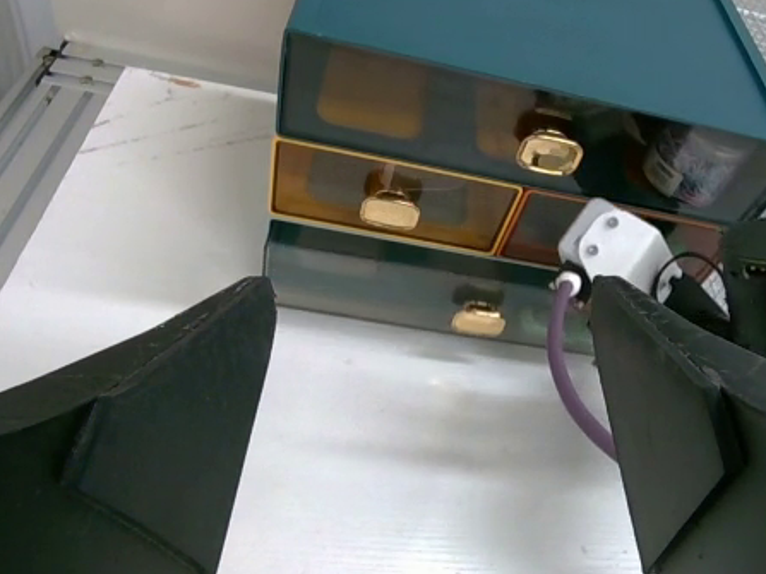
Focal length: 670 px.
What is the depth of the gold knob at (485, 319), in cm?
51.2
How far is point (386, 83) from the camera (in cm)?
38.6
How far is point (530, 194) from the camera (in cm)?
44.5
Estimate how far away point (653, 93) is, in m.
0.415
